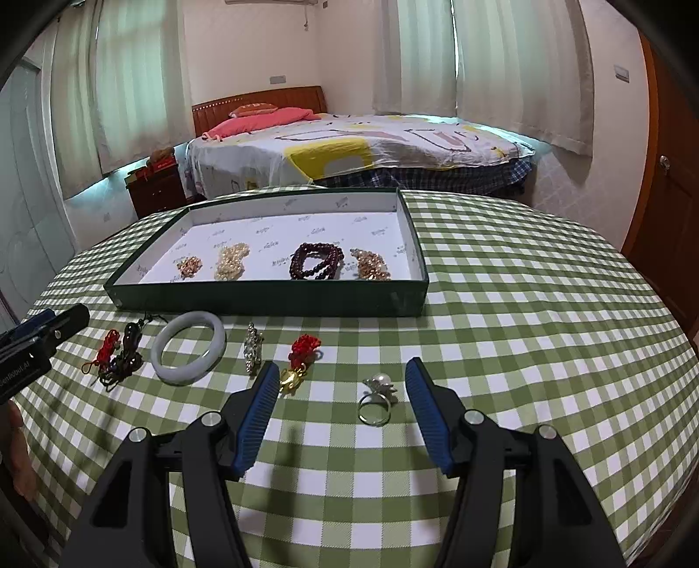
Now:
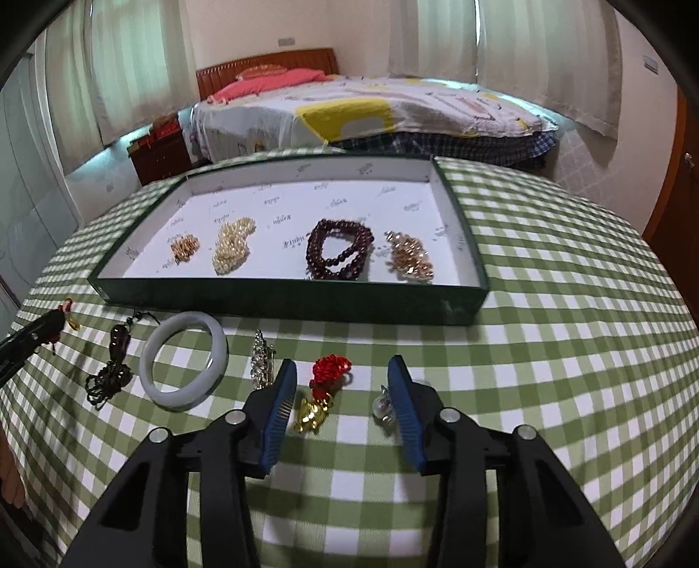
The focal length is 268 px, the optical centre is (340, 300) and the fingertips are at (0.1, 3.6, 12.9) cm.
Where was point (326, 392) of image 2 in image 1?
[301, 363]
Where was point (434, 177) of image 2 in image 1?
[399, 206]
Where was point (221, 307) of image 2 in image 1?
[221, 309]
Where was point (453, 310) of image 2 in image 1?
[402, 302]
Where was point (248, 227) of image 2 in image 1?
[243, 250]
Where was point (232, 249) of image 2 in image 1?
[230, 266]
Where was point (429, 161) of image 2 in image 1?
[395, 192]
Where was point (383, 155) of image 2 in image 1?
[358, 189]
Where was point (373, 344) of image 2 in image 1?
[339, 331]
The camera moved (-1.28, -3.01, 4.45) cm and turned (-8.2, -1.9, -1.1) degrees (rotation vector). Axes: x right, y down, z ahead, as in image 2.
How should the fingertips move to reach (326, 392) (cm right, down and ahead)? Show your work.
Same point in image 1: (301, 363)
Lens distortion: small
With the camera's turn undone = (301, 363) rotated by (8.2, 1.9, 1.1) degrees = (310, 323)
Parallax in y = 323 - 392 = -69 px
Pixels from centre = 323 - 300 = 23 px
Depth = (focal length * move down - pixels from centre * move ahead) / parallax = (268 * (-3.01) - 23 * 4.45) / (-69) = (-806.68 - 102.35) / (-69) = -909.03 / (-69) = 13.2 cm
Right of the camera ≈ -0.7 cm
Down from the camera ≈ 4.8 cm
From the fingertips = (right, down, depth) - fingertips = (-0.7, 4.8, 13.2) - (0.1, 3.6, 12.9) = (-0.8, 1.2, 0.3) cm
Would closing now pinch that exact spot? maybe
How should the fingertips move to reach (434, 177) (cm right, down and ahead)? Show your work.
Same point in image 1: (399, 206)
Lens distortion: too large to triangulate
Depth ≈ 25.3 cm
Right of the camera ≈ 10.1 cm
Down from the camera ≈ -13.2 cm
From the fingertips = (right, down, depth) - fingertips = (10.1, -13.2, 25.3) - (0.1, 3.6, 12.9) = (10.0, -16.8, 12.4) cm
Would closing now pinch that exact spot? no
